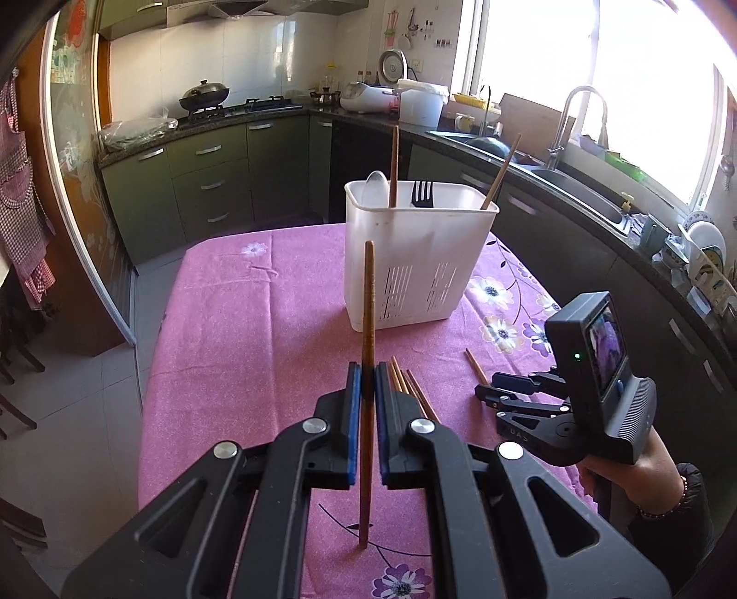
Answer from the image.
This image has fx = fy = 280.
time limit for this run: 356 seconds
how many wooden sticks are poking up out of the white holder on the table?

two

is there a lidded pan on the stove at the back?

yes

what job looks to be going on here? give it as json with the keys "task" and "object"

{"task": "putting chopsticks into the holder", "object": "chopsticks"}

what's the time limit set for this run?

356 seconds

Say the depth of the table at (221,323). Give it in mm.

around 314mm

